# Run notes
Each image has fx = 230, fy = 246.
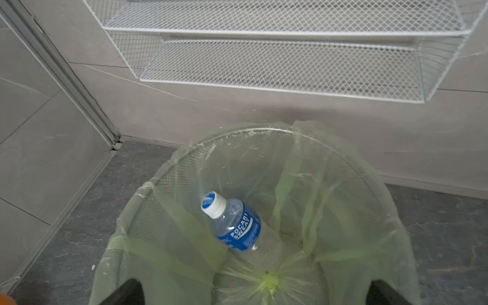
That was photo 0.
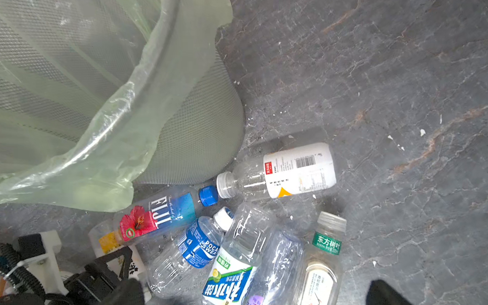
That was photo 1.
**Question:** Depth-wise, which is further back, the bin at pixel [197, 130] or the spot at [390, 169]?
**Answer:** spot at [390, 169]

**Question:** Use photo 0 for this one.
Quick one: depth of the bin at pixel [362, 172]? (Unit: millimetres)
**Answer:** 232

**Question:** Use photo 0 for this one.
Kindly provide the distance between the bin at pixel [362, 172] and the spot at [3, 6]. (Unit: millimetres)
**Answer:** 715

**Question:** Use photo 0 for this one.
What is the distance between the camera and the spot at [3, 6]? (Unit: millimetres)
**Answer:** 496

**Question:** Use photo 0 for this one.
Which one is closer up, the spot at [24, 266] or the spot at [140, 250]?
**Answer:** spot at [140, 250]

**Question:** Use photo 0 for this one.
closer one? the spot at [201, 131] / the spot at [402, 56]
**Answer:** spot at [402, 56]

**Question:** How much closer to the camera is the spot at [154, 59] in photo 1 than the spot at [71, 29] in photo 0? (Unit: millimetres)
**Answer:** 359

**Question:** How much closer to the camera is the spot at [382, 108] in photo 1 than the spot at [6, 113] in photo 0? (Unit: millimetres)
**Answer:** 151

